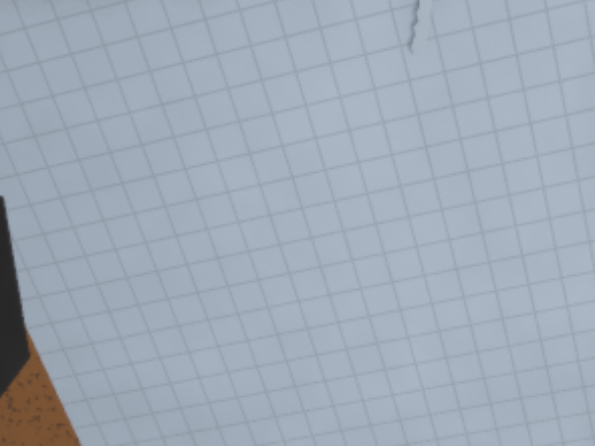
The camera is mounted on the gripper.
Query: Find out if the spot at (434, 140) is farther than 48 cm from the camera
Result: Nope
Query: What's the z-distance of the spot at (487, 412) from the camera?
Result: About 40.9 cm
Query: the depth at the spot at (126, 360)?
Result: About 42.6 cm
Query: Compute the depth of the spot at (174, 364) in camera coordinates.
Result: About 42.3 cm
